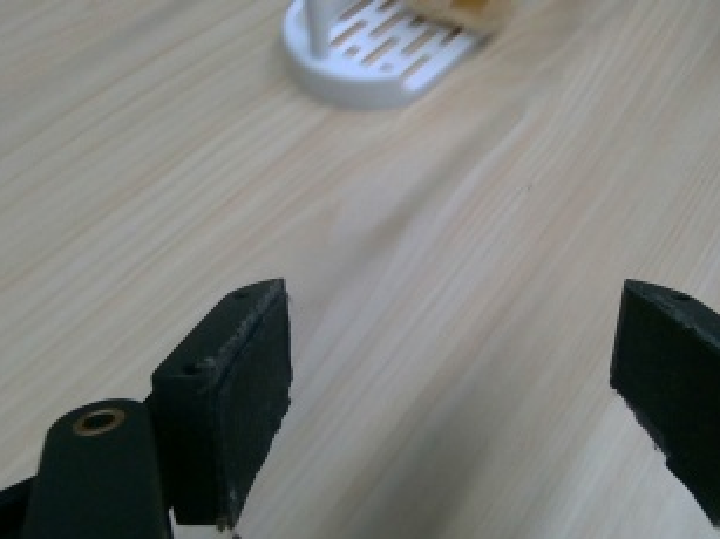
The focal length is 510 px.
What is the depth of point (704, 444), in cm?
7.6
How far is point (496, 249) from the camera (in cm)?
17.6
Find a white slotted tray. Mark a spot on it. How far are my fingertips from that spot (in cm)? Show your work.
Where the fingertips would meet: pixel (451, 315), depth ≈ 11.4 cm
White slotted tray: pixel (371, 55), depth ≈ 21.8 cm
Forward = object depth - fingertip depth = 21.8 - 11.4 = 10.4 cm
Right of the fingertips ≈ -2.5 cm
Down from the fingertips ≈ -10.5 cm
Distance = √(forward² + right² + down²) = √(10.4² + (-2.5)² + (-10.5)²) = 15.0 cm
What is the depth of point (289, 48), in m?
0.20
